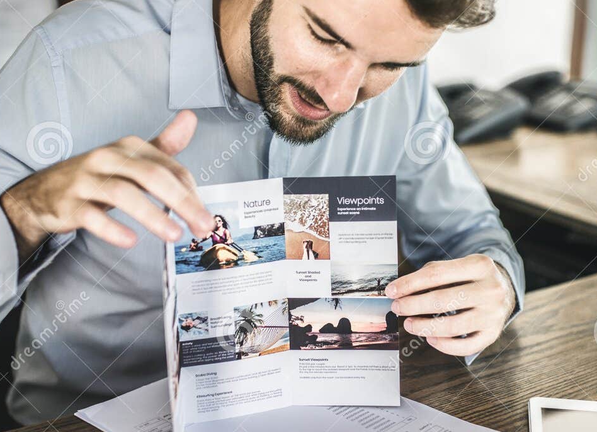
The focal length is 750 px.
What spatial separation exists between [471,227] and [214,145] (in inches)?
19.7

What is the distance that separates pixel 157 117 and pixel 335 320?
1.63 ft

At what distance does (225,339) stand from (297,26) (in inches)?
18.6

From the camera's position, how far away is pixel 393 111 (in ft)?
4.80

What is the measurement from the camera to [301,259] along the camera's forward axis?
0.92 m

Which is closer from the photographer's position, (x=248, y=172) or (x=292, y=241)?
(x=292, y=241)

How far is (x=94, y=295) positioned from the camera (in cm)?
127

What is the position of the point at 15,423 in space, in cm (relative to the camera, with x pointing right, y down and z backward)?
(-47, 35, -127)

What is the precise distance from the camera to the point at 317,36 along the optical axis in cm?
108

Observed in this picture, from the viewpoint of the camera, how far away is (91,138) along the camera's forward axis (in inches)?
47.1

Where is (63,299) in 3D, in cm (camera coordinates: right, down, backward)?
(-39, 14, -127)

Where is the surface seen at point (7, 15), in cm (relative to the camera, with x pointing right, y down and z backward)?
(-86, -59, -230)

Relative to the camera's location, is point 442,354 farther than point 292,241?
Yes

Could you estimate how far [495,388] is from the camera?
988 mm

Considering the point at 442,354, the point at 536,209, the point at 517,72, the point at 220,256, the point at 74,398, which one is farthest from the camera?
the point at 517,72

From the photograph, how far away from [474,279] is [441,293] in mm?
67

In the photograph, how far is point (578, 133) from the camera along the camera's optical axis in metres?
2.47

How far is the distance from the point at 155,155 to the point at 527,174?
1.49 m

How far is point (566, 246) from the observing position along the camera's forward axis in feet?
6.74

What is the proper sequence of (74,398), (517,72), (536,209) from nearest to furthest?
1. (74,398)
2. (536,209)
3. (517,72)

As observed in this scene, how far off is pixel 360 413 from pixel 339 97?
0.46 m

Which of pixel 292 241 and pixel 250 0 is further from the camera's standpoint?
pixel 250 0

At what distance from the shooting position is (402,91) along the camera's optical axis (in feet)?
4.83
